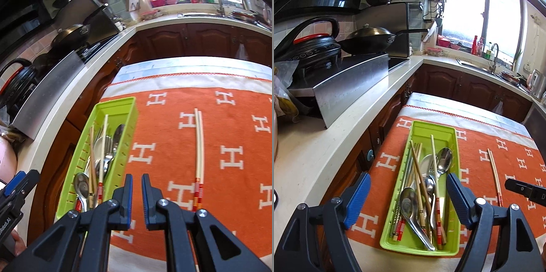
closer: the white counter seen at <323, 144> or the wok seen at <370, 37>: The white counter.
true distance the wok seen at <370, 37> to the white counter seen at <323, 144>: 58 centimeters.
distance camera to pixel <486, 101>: 96 centimeters.
